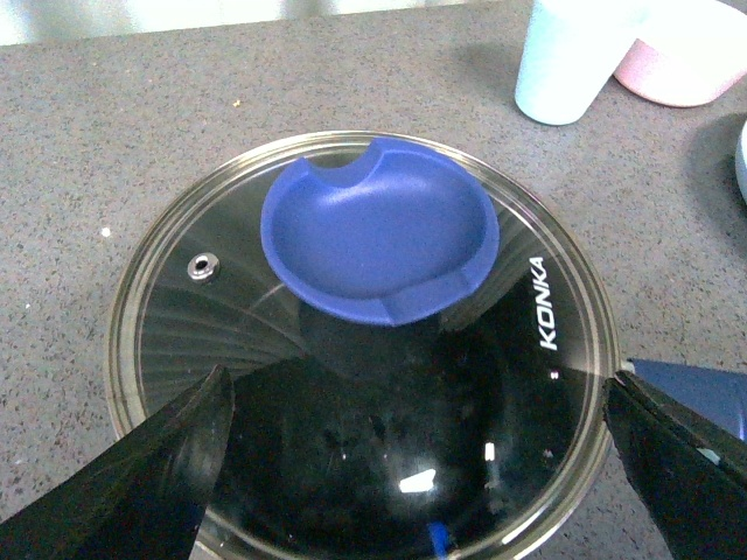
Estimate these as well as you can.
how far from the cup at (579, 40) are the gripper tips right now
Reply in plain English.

The cup at (579, 40) lies roughly 0.293 metres from the fingertips.

